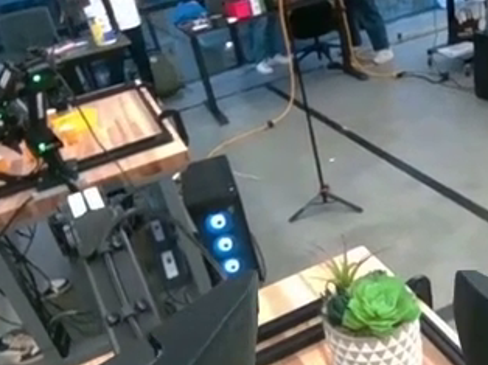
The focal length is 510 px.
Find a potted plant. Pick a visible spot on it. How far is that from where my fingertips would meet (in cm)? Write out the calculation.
Where the fingertips would meet: pixel (369, 296), depth ~ 10.9 cm
Potted plant: pixel (372, 309), depth ~ 65.1 cm
Ahead = object depth - fingertip depth = 65.1 - 10.9 = 54.2 cm
Right of the fingertips ~ 5.7 cm
Down from the fingertips ~ 10.9 cm
Total distance = sqrt(ahead**2 + right**2 + down**2) = sqrt(54.2**2 + 5.7**2 + 10.9**2) = 55.6 cm
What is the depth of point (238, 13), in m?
4.337
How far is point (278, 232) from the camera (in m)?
2.819
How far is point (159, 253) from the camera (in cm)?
225.2
